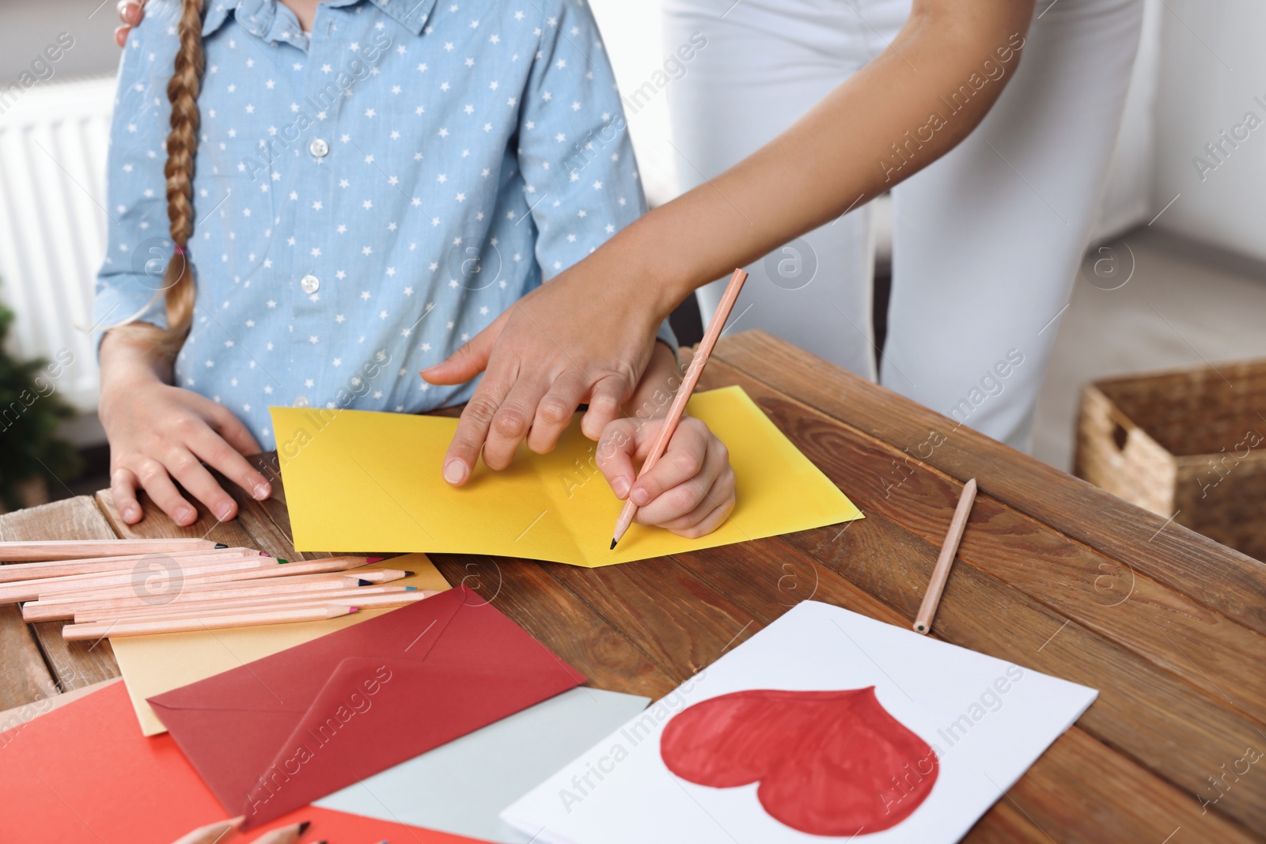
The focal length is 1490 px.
Input: So how far is the red envelope located at (x=358, y=700) from the colored pencil in hand located at (x=683, y=394)? Answer in centimeters. A rough figure will do. Answer in JSON.
Output: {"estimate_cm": 22}
Input: How far off is the red envelope located at (x=358, y=700) from whoever took this picture? Answer in centimeters. A rough figure will do. Answer in JSON.
Output: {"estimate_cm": 62}
Input: How far is the pencil lying on table located at (x=200, y=596) to point (x=1140, y=609)? Answer in centimeters. A rough figure will do. Answer in JSON.
Output: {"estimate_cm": 42}
Input: Distance of the folded yellow paper located at (x=523, y=499) from camera < 40 cm? Answer in JSON.
Output: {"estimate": false}
Input: Estimate the camera's range to the colored pencil in hand. Answer in centimeters. A rough figure will do. Answer in JSON.
Output: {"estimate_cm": 74}
Input: Estimate the camera's range to the pencil lying on table located at (x=200, y=596). Answer in centimeters. A rough figure will do. Answer in JSON.
Output: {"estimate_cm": 68}
